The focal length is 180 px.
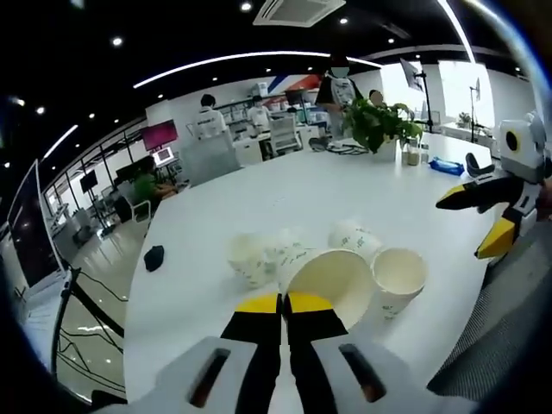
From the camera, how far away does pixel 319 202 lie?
0.54m

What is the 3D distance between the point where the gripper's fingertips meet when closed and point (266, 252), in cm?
17.6

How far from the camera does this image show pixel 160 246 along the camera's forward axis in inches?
17.74

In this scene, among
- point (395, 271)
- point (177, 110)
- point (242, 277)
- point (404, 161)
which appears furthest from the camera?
point (177, 110)

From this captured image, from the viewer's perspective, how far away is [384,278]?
187mm

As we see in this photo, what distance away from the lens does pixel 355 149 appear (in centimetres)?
100.8

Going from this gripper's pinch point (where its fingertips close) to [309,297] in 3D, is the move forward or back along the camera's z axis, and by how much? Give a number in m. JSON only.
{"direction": "back", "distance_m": 0.030}

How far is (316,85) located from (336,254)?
7276 millimetres

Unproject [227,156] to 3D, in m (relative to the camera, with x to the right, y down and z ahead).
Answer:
(-0.470, -0.439, 1.524)

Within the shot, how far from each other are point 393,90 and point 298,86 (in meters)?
3.26

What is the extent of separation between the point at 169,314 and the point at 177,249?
0.23 m

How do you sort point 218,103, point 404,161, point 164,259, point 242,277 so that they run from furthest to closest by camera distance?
1. point 218,103
2. point 404,161
3. point 164,259
4. point 242,277

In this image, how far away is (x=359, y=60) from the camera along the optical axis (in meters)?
3.93

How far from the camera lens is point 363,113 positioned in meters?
0.65

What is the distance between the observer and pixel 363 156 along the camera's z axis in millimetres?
881

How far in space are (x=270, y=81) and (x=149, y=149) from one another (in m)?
4.59

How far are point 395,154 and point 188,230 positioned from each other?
95.0 centimetres

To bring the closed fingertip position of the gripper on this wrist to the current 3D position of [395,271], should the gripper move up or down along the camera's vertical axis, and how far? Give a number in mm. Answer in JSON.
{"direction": "down", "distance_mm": 31}

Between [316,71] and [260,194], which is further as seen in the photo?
[316,71]

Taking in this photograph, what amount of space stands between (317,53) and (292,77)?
201.7 cm

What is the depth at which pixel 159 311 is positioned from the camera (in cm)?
26.5

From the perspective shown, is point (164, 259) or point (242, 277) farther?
point (164, 259)

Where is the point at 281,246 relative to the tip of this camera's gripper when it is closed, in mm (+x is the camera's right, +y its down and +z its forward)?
(4, 16, 175)

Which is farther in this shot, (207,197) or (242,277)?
(207,197)

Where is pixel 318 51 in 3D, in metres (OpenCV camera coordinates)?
(0.976, -3.952, 3.321)

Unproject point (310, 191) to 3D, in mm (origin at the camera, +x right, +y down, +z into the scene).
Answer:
(104, -52, 618)

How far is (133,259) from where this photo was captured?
1.88 m
